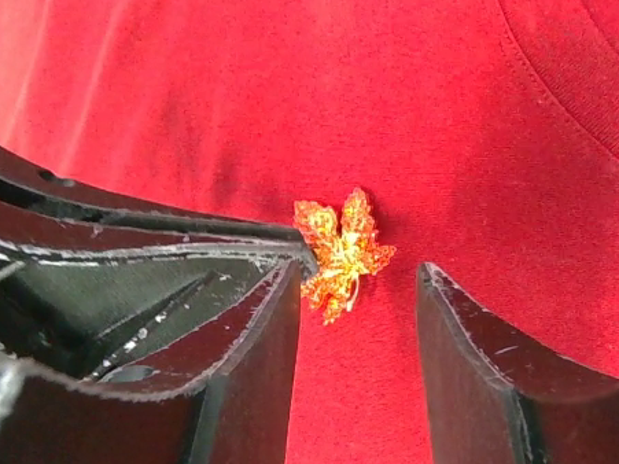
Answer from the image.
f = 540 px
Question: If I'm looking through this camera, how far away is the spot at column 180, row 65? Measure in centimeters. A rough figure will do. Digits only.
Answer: 24

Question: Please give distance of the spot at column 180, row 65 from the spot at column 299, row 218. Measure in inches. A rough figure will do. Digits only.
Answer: 4

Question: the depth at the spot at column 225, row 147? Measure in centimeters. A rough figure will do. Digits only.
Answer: 22

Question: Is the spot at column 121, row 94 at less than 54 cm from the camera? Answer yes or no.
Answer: yes

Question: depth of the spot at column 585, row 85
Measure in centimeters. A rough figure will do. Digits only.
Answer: 14

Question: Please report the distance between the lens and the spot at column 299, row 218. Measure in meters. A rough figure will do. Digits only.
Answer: 0.20

